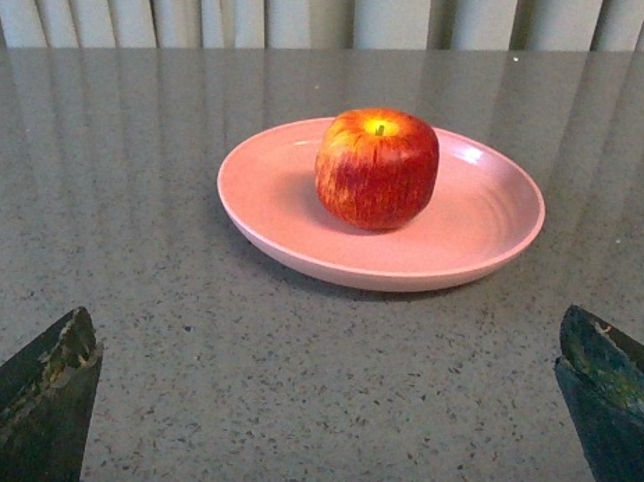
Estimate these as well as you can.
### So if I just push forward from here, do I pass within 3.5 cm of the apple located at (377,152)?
nope

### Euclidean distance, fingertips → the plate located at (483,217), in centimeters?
Distance is 27 cm.

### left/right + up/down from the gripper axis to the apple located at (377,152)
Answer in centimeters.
The sideways and vertical offset from the gripper's axis to the apple located at (377,152) is 5 cm to the right and 6 cm down.

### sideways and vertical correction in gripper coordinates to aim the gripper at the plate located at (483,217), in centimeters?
Move the gripper 12 cm to the right and 11 cm down.

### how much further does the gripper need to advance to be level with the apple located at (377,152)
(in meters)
The apple located at (377,152) is 0.19 m ahead.

